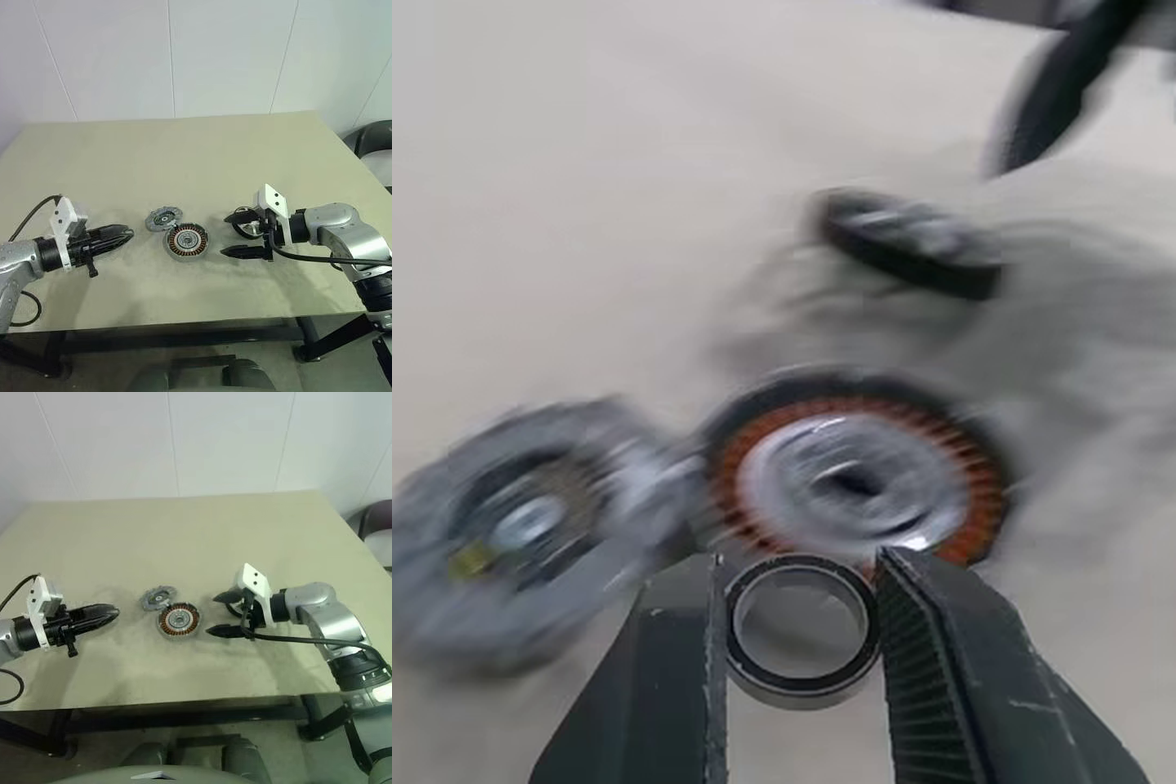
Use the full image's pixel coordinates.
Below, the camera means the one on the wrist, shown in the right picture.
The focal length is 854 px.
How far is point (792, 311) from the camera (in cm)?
33.3
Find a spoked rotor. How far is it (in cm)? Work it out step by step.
Location: (906, 238)
Opposite edges: (816, 211), (1002, 273)
Size in the image = sqrt((1002 - 816)**2 + (273 - 211)**2) = 196 px
True size ~ 7.5 cm
Depth = focal length * true size / size in the image = 854 * 7.5 / 196 = 32.7 cm
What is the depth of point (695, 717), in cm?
6.8
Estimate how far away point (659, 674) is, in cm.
7.3
